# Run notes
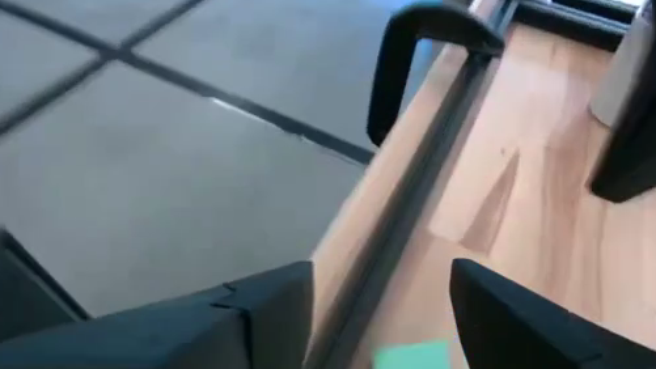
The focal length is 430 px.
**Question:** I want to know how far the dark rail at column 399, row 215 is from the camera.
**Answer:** 24.7 centimeters

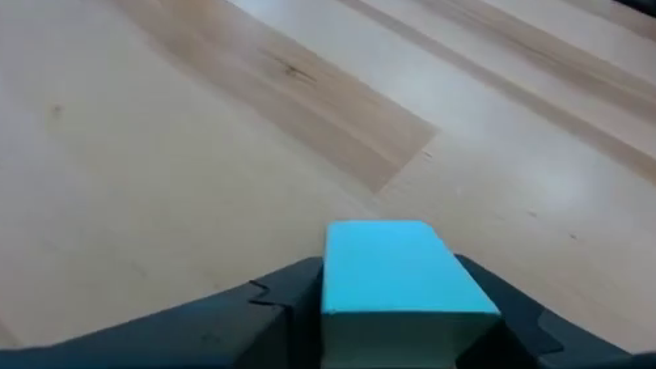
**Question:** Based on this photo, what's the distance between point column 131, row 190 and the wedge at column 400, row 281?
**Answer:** 8.6 centimeters

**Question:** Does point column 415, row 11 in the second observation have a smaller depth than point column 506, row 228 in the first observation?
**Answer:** yes

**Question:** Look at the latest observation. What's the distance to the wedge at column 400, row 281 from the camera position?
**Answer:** 7.8 centimeters

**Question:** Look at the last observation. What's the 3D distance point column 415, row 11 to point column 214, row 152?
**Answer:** 11.2 centimeters

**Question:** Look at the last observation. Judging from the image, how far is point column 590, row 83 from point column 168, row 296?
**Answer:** 16.8 centimeters

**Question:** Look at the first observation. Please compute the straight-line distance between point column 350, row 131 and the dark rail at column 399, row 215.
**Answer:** 126.0 centimeters

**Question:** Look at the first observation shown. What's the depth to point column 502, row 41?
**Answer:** 35.4 centimeters

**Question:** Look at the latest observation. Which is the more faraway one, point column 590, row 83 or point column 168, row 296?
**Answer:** point column 590, row 83

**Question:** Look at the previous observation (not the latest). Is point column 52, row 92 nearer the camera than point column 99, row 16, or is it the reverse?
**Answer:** point column 52, row 92

